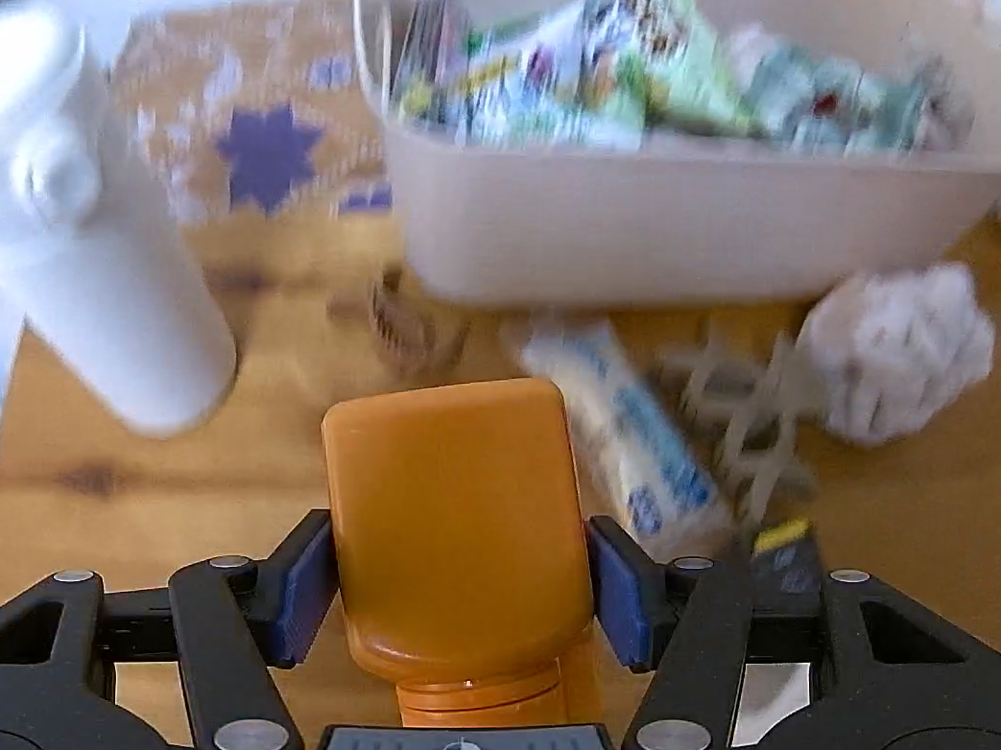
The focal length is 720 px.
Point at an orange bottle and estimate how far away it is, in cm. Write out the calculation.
Pixel: (457, 499)
Edge pixels: (339, 574), (587, 546)
Apparent span = sqrt((587 - 339)^2 + (574 - 546)^2) = 250 px
Real span: about 4.5 cm
Depth = focal length * real span / apparent span = 720 * 4.5 / 250 = 13.0 cm
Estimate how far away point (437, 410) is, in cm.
13.1
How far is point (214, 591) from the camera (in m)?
0.093
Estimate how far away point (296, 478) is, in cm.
29.2
